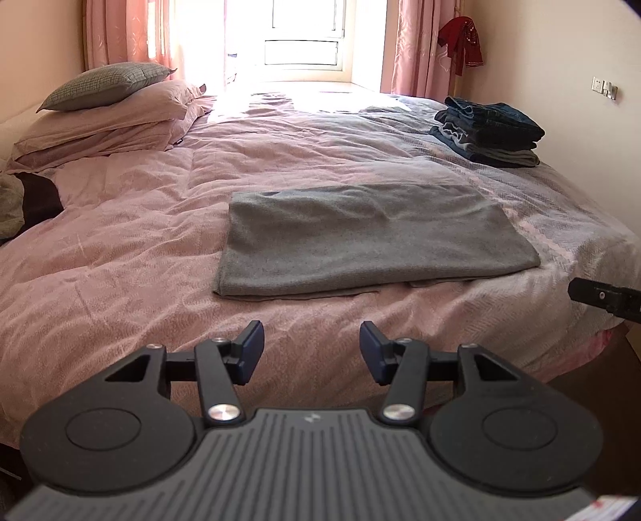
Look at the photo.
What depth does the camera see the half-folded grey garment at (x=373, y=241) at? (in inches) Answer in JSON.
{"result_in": 14.5}
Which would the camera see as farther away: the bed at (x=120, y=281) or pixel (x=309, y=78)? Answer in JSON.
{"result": "pixel (x=309, y=78)"}
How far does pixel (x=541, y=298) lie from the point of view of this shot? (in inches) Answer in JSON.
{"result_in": 11.9}
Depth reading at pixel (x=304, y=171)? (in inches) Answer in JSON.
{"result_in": 23.6}
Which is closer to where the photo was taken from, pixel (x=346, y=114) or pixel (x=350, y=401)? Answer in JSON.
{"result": "pixel (x=350, y=401)"}
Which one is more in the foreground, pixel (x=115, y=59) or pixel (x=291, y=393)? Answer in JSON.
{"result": "pixel (x=291, y=393)"}
